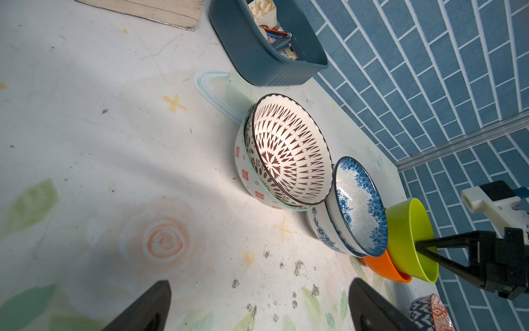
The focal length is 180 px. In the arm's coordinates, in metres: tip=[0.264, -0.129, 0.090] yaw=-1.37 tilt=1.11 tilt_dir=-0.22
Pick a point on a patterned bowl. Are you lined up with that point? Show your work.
Patterned bowl: at (355, 206)
Spot straight below the gripper: (194, 282)
Error right in the picture ≈ 0.219 m
Error up in the picture ≈ 0.095 m
Picture right, in the arm's axes = (cos(yaw), sin(yaw)) = (cos(-1.37), sin(-1.37)) = (0.199, -0.980)
Picture up, in the arm's axes = (-sin(yaw), cos(yaw)) = (0.980, 0.199)
Move = error right × picture right + error up × picture up = 0.219 × (0.199, -0.980) + 0.095 × (0.980, 0.199) = (0.137, -0.196) m
Target = tip + move = (0.264, -0.129) + (0.137, -0.196) = (0.401, -0.325) m
Distance to move = √(0.137² + (-0.196)²) = 0.239 m
Lined up (within 0.02 m)? 0.239 ≥ 0.02, so no
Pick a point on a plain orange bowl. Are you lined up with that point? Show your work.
Plain orange bowl: at (381, 264)
Spot straight below the gripper: (194, 282)
Error right in the picture ≈ 0.259 m
Error up in the picture ≈ 0.020 m
Picture right, in the arm's axes = (cos(yaw), sin(yaw)) = (cos(-1.37), sin(-1.37)) = (0.199, -0.980)
Picture up, in the arm's axes = (-sin(yaw), cos(yaw)) = (0.980, 0.199)
Move = error right × picture right + error up × picture up = 0.259 × (0.199, -0.980) + 0.020 × (0.980, 0.199) = (0.071, -0.250) m
Target = tip + move = (0.264, -0.129) + (0.071, -0.250) = (0.335, -0.379) m
Distance to move = √(0.071² + (-0.250)²) = 0.260 m
Lined up (within 0.02 m)? 0.260 ≥ 0.02, so no
